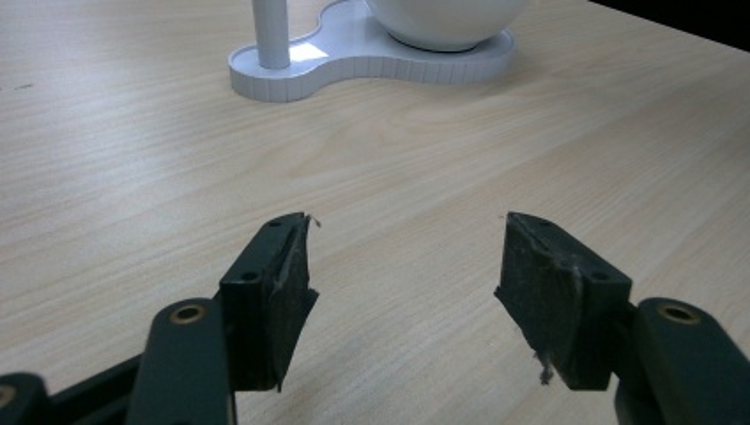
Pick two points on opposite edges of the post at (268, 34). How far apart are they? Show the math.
Physical size ≈ 1.8 cm
Edge pixels: (257, 35), (287, 33)
Size in the image = sqrt((287 - 257)^2 + (35 - 33)^2) = 30 px
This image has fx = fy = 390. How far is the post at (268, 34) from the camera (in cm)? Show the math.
Depth = focal length * physical size / size in the image = 390 * 1.8 / 30 = 23.4 cm
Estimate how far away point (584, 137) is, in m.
0.243
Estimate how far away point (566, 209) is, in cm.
18.9
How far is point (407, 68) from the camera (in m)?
0.271
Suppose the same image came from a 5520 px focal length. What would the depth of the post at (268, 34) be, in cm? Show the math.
Depth = focal length * physical size / size in the image = 5520 * 1.8 / 30 = 331.2 cm
